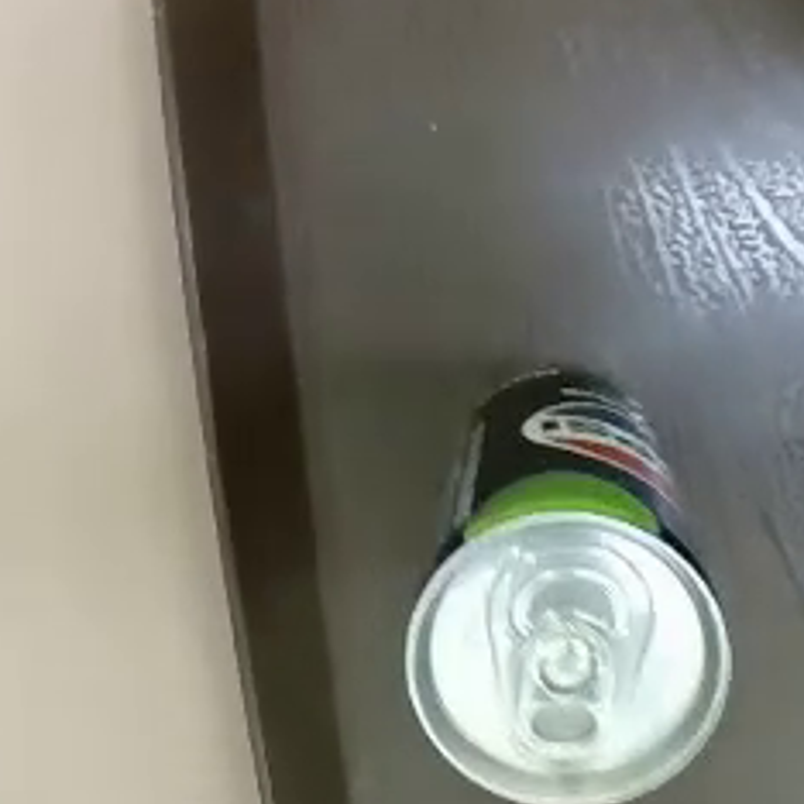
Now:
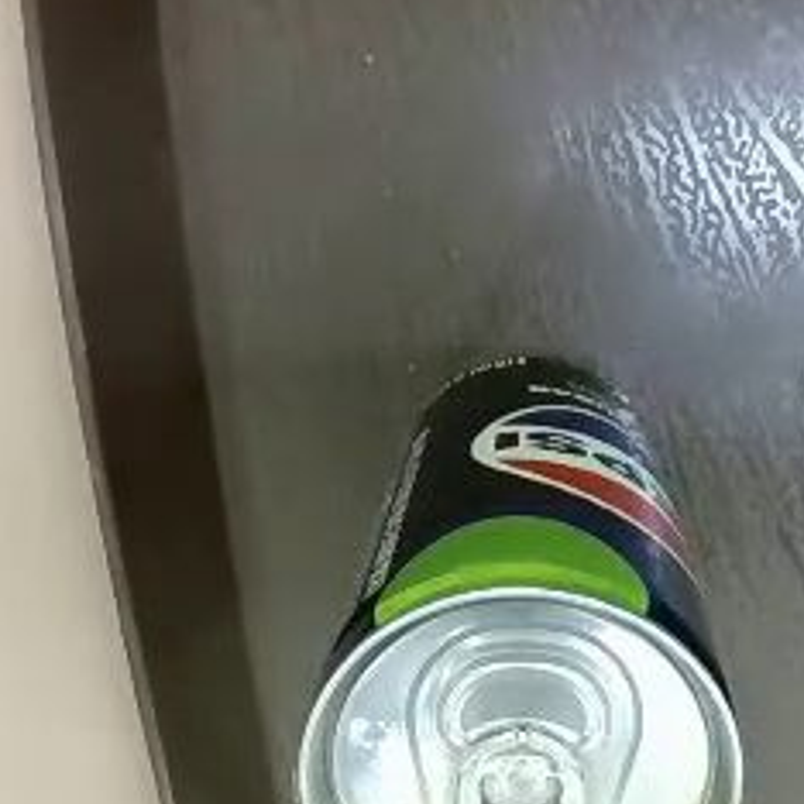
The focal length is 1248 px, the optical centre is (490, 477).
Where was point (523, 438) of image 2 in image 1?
[561, 423]
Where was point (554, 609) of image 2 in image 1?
[591, 531]
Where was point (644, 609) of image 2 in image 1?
[655, 532]
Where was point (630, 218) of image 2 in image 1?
[641, 258]
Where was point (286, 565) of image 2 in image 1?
[355, 541]
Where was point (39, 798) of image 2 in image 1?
[130, 746]
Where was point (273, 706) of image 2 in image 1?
[338, 661]
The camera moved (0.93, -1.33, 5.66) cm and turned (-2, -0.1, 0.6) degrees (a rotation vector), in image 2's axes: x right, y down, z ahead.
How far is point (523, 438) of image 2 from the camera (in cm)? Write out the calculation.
In image 1: (561, 423)
Lens distortion: small
Corrected for the turn = (561, 423) rotated by (2, 0.1, -0.6) degrees = (563, 379)
Shift in y = 379 - 438 = -59 px
Pixels from centre = 379 - 477 = -98 px
Depth = (focal length * move down - pixels from centre * move ahead) / shift = (1248 * (-1.33) - (-98) * 5.66) / (-59) = (-1659.84 - (-554.68)) / (-59) = -1105.16 / (-59) = 18.7 cm
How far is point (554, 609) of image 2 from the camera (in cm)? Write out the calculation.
In image 1: (591, 531)
Lens distortion: small
Corrected for the turn = (591, 531) rotated by (2, 0.1, -0.6) degrees = (593, 486)
Shift in y = 486 - 609 = -123 px
Pixels from centre = 486 - 477 = 9 px
Depth = (focal length * move down - pixels from centre * move ahead) / shift = (1248 * (-1.33) - 9 * 5.66) / (-123) = (-1659.84 - 50.94) / (-123) = -1710.78 / (-123) = 13.9 cm
